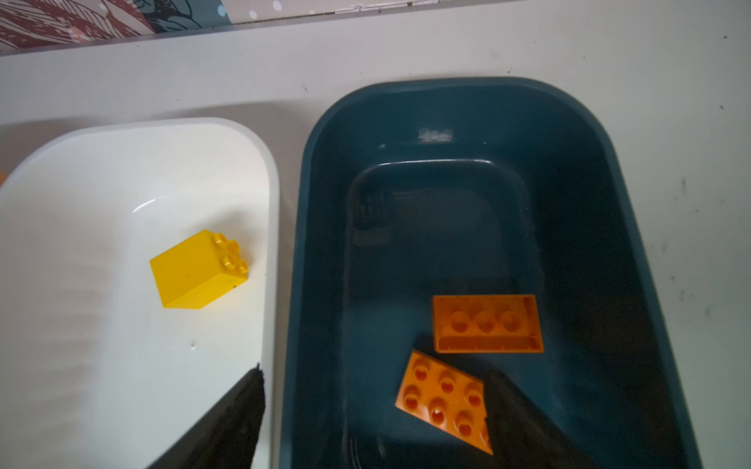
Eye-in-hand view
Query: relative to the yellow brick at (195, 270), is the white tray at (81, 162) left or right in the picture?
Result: left
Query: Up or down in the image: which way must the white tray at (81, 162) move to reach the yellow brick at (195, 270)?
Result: down
